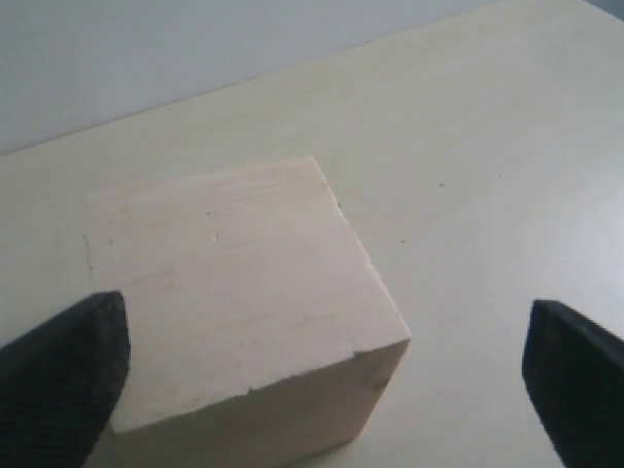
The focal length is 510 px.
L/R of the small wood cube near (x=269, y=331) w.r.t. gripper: left
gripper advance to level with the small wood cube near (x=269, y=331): 0.011 metres
